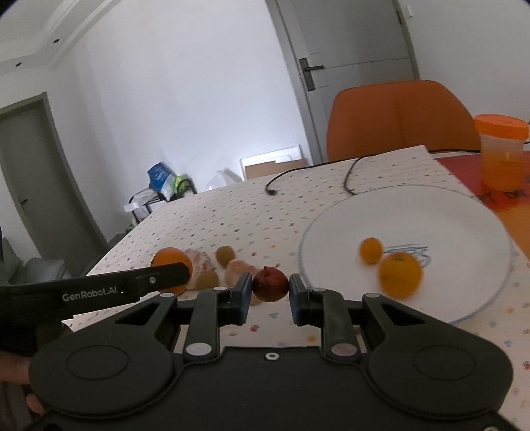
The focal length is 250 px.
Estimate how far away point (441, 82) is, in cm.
99.7
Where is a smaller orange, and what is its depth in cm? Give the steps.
Location: (370, 249)
Edge pixels: (370, 237), (370, 264)
Apparent size = 264 - 237 = 27 px
Physical size: about 2.5 cm
Depth = focal length * physical size / apparent size = 250 * 2.5 / 27 = 23.1 cm
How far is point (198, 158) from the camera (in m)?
1.879
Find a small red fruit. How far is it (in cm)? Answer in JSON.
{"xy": [269, 283], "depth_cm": 12.4}
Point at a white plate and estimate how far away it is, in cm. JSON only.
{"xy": [460, 244], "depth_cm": 19.5}
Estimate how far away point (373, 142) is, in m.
0.629
